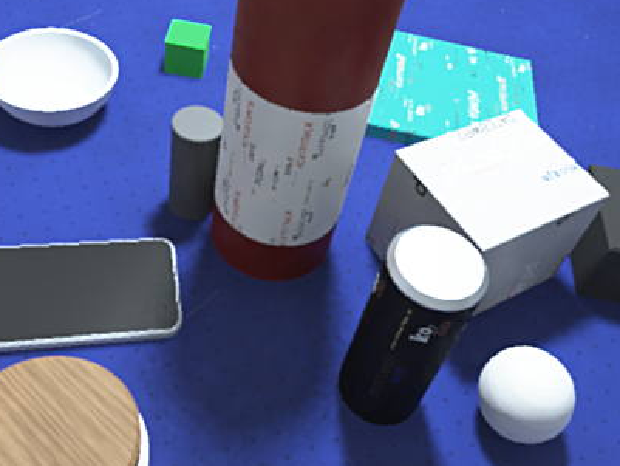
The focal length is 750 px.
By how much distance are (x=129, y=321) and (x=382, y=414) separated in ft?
0.545

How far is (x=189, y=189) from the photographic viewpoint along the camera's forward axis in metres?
0.514

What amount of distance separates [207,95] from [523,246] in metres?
0.297

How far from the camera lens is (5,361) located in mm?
447

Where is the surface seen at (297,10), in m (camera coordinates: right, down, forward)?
(-0.006, -0.107, 0.353)

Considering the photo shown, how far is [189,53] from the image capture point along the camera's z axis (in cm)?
62.1

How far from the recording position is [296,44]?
0.368 metres

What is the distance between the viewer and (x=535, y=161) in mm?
504

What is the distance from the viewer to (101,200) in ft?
1.762

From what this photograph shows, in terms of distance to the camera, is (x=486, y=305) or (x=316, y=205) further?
(x=486, y=305)

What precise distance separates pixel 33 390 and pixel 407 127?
0.407m

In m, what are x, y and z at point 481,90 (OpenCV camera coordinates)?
(0.156, -0.130, 0.675)

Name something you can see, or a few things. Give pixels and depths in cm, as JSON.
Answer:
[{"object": "box", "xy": [492, 200], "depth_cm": 47.3}, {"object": "cylinder", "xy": [194, 161], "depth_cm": 49.3}, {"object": "ball", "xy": [526, 395], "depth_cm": 43.4}]

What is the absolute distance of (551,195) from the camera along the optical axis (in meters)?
0.485

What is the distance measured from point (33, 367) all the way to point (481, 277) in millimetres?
213

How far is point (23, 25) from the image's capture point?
0.647 metres
